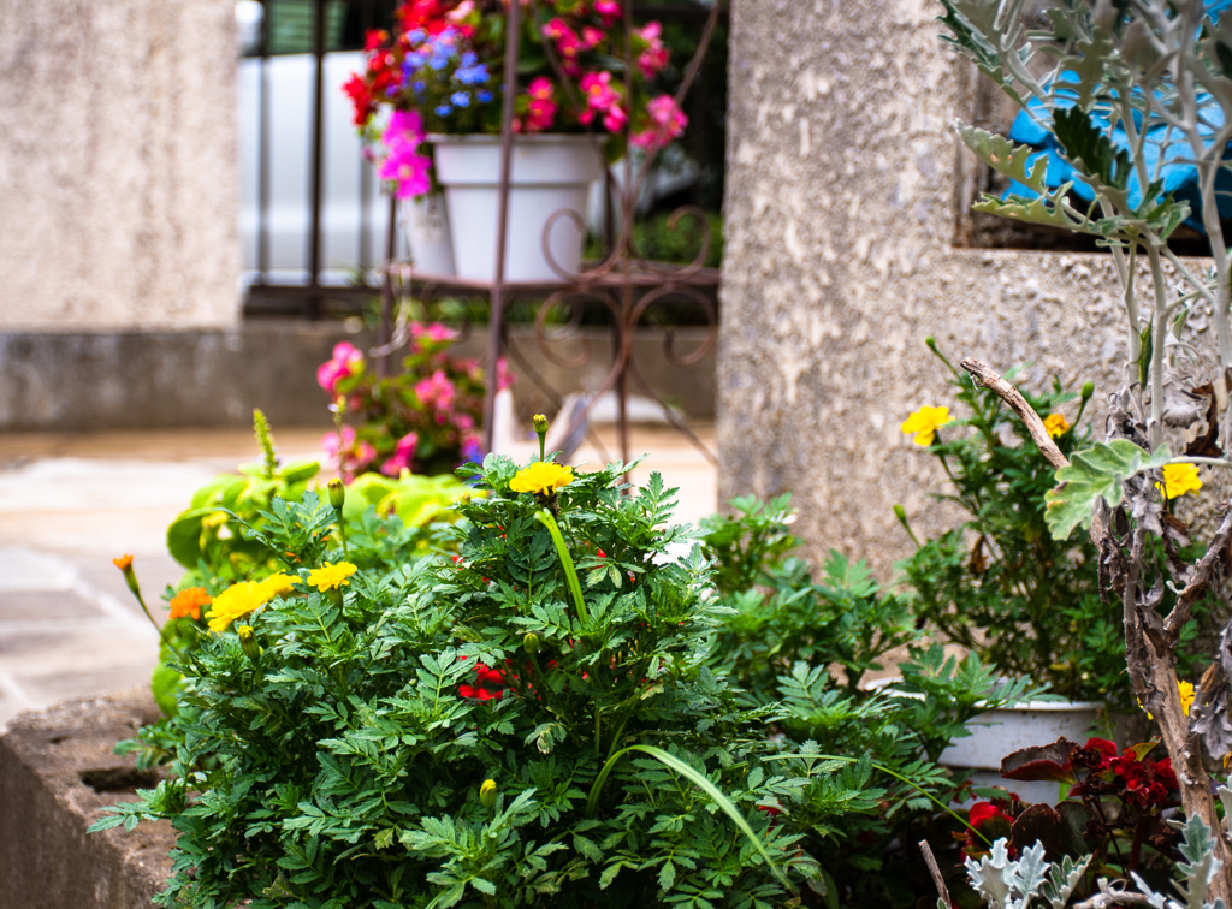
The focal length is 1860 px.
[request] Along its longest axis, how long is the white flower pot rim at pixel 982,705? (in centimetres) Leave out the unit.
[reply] 17.8
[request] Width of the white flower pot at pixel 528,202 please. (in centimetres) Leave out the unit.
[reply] 19.3
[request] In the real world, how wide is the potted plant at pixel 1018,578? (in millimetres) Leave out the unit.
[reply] 229
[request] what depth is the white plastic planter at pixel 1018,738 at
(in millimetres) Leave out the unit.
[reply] 1440
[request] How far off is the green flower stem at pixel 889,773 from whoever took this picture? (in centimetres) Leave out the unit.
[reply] 129.2
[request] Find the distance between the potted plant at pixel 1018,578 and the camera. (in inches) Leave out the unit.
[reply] 58.6
